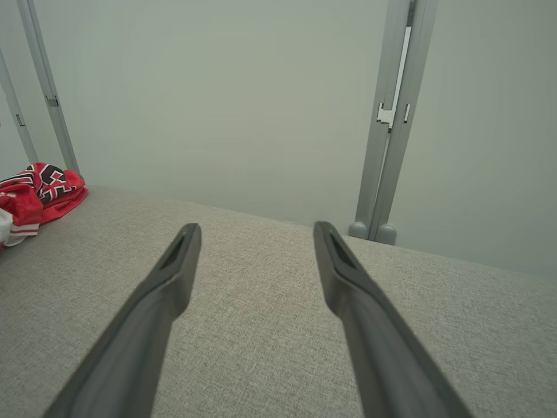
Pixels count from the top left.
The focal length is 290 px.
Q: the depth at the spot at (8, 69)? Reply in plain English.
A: The distance between the lens and the spot at (8, 69) is 67 cm.
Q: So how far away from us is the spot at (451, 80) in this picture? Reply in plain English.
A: The camera is separated from the spot at (451, 80) by 50 cm.
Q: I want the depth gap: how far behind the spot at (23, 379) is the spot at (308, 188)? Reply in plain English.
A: From the viewpoint, the spot at (308, 188) is farther than the spot at (23, 379) by approximately 47 cm.
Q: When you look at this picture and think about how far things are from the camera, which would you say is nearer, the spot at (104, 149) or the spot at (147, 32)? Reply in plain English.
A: The spot at (104, 149) and the spot at (147, 32) differ in depth, and the closer of them is the spot at (147, 32).
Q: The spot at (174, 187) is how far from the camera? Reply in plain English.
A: From the lens, the spot at (174, 187) is about 77 cm away.
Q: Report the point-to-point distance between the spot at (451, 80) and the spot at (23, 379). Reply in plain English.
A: The direct distance between the spot at (451, 80) and the spot at (23, 379) works out to 66 cm.
